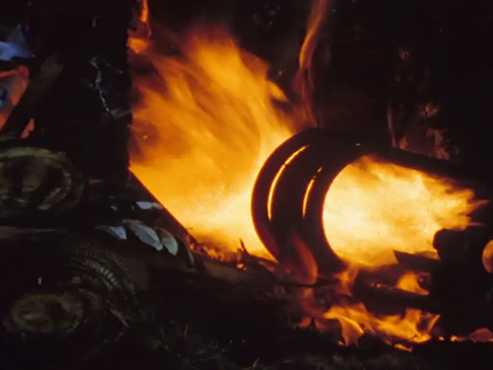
the depth at the charred stick located at column 33, row 97? Give it in meters.
It's 2.83 metres away.
In this image, is the charred stick located at column 33, row 97 narrower than 0.03 metres? Return a boolean.
false
